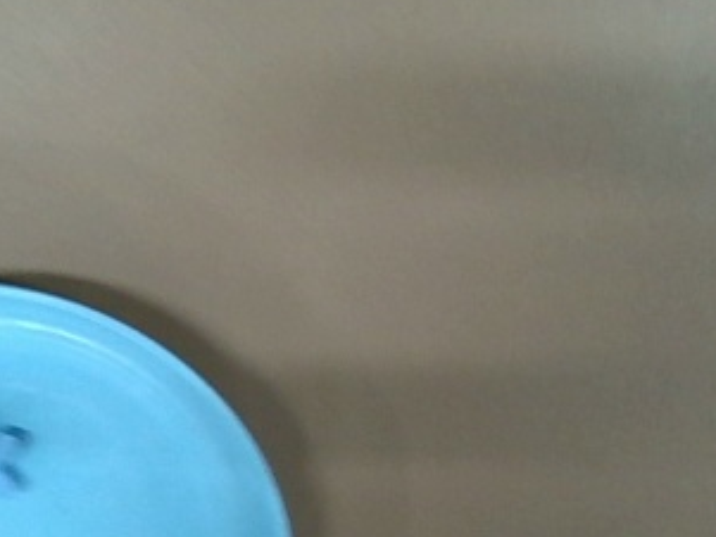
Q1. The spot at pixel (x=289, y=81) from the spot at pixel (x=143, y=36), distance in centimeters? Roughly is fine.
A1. 5 centimeters

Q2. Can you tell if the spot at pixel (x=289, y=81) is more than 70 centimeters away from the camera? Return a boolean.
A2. false

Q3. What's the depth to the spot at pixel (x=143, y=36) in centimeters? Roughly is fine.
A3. 28 centimeters

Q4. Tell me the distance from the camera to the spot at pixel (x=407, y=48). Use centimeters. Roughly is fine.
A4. 29 centimeters

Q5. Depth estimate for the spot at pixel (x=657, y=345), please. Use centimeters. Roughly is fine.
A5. 32 centimeters

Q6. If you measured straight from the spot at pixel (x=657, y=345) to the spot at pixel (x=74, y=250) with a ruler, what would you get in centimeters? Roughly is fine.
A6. 20 centimeters

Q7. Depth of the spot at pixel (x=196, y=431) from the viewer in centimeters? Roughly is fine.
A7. 30 centimeters

